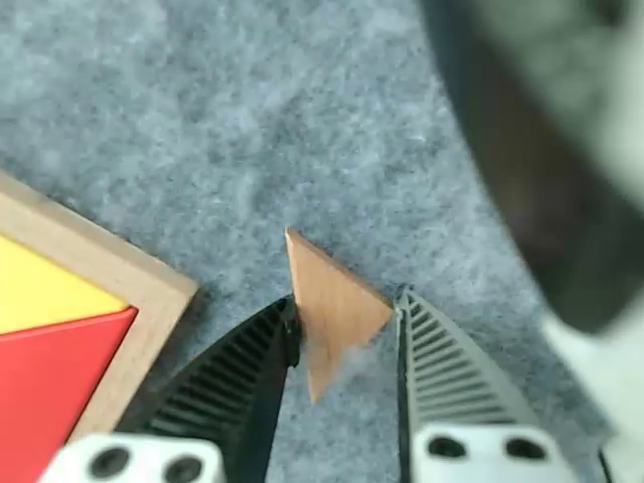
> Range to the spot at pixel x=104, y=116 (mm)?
108 mm
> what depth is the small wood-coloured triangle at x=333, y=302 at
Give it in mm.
117 mm
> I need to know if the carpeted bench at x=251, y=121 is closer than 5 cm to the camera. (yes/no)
No
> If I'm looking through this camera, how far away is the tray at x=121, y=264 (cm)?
11.2 cm
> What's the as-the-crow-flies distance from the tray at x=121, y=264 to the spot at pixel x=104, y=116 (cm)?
3.5 cm
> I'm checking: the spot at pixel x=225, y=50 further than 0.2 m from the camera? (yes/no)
No
